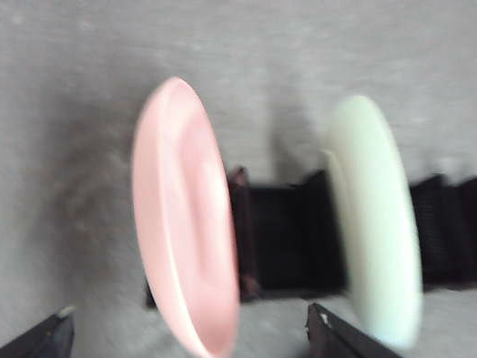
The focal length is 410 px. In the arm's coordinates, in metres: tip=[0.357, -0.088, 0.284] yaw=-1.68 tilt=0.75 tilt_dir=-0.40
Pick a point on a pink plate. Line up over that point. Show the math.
Pink plate: pixel (180, 187)
Going straight down, the gripper lands at: (118, 356)
Offset right in the picture ≈ 0.033 m
Offset up in the picture ≈ 0.120 m
Picture right, in the arm's axes = (cos(yaw), sin(yaw)) = (cos(-1.68), sin(-1.68)) = (-0.109, -0.994)
Picture up, in the arm's axes = (-sin(yaw), cos(yaw)) = (0.994, -0.109)
Move = offset right × picture right + offset up × picture up = 0.033 × (-0.109, -0.994) + 0.120 × (0.994, -0.109) = (0.116, -0.046) m
Target = tip + move = (0.357, -0.088) + (0.116, -0.046) = (0.473, -0.134) m
Length of the move = √(0.116² + (-0.046)²) = 0.125 m
Lined up before the move (within 0.02 m)? 0.125 ≥ 0.02, so no
